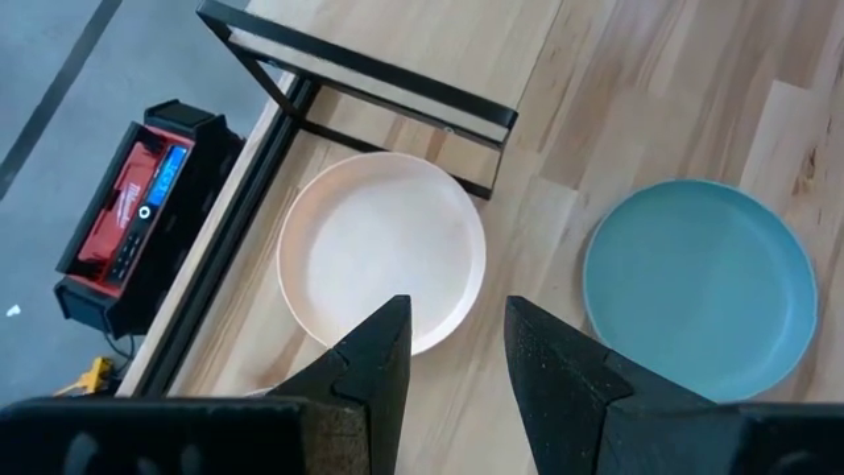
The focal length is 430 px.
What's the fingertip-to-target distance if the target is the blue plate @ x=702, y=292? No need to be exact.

0.35 m

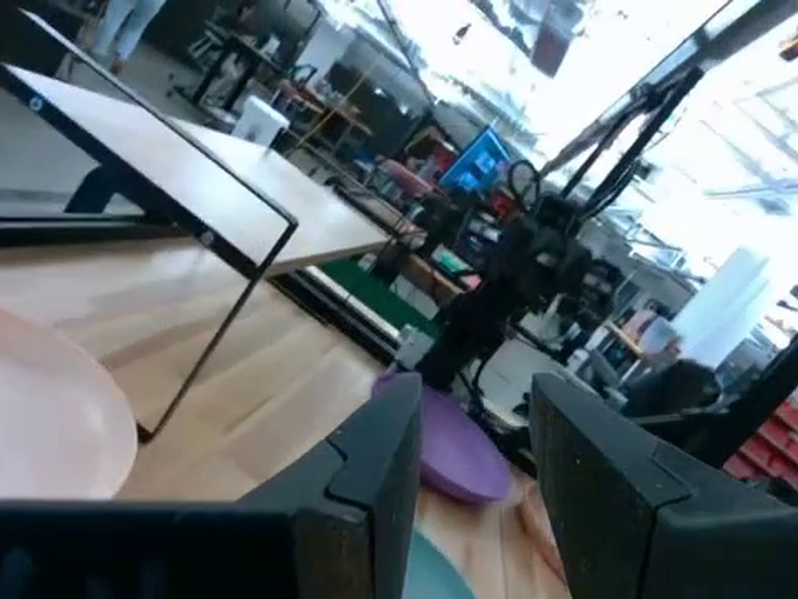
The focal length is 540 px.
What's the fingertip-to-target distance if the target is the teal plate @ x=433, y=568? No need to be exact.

0.36 m

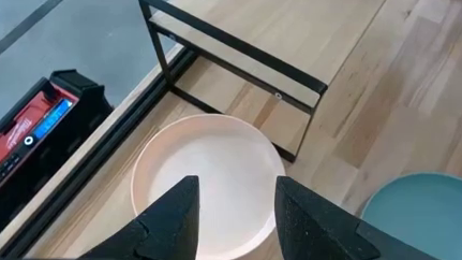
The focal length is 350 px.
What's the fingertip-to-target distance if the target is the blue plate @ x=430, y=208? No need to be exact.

0.39 m

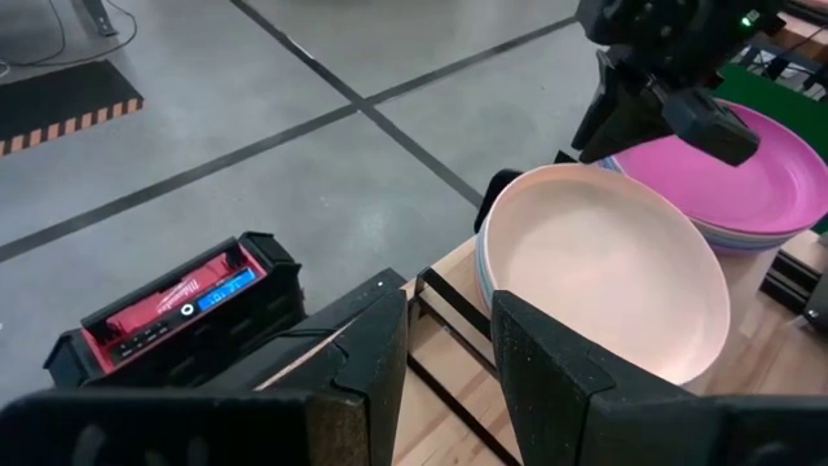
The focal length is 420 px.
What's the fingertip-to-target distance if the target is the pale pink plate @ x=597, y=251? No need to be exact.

0.26 m

